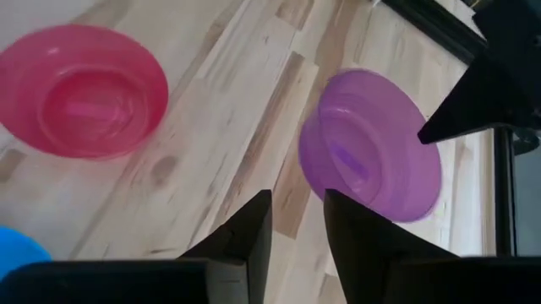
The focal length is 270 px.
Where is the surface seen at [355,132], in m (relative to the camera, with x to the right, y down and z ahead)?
(0.068, -0.019, 0.237)

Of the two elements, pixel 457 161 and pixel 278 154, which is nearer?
pixel 278 154

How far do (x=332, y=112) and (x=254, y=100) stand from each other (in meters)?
0.126

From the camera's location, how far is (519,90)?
163mm

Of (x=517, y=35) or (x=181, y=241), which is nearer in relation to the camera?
(x=517, y=35)

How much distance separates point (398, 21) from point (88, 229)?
551 millimetres

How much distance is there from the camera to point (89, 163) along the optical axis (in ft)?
0.789

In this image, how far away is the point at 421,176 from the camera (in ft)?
0.729

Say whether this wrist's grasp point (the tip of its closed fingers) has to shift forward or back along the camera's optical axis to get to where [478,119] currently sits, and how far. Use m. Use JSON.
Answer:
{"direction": "forward", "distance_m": 0.081}

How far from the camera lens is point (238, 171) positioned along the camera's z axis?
292mm

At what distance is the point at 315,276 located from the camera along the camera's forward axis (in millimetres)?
290

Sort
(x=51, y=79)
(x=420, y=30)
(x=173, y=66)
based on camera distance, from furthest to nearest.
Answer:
(x=420, y=30)
(x=173, y=66)
(x=51, y=79)

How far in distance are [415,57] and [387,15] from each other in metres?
0.090

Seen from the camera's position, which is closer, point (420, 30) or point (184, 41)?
point (184, 41)

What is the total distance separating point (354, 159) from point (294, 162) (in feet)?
0.335

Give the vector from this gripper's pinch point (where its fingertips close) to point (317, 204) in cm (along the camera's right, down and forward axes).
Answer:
(3.6, 4.0, 20.7)

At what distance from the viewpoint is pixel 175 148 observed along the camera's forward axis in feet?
0.897

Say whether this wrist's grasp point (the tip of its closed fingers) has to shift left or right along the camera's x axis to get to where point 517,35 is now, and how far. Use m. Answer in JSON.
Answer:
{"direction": "right", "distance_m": 0.093}

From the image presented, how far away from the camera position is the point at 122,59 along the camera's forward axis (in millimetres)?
259

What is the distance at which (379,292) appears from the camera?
63 mm

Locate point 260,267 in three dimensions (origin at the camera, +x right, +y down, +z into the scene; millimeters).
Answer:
(-4, 31, 76)

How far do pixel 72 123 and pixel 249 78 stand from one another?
18.6cm

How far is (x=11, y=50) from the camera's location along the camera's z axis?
203 millimetres

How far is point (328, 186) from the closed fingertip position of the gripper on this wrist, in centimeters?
9.0

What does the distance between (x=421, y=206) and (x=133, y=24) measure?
0.330 meters

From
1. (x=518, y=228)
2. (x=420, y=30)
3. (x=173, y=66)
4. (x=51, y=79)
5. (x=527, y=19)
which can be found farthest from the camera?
(x=420, y=30)

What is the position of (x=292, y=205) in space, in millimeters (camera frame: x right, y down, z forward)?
(18, 57, 304)
